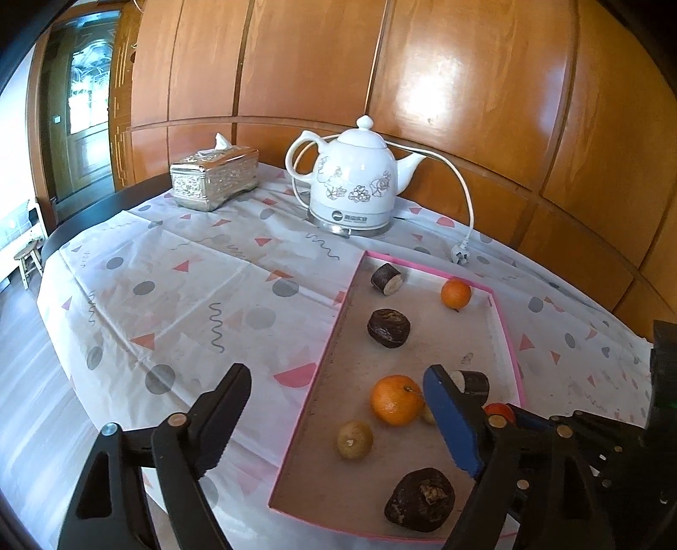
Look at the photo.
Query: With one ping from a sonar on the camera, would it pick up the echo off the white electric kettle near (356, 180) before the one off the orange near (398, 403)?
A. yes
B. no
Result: B.
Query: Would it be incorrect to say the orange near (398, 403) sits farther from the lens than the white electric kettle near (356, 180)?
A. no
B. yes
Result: B.
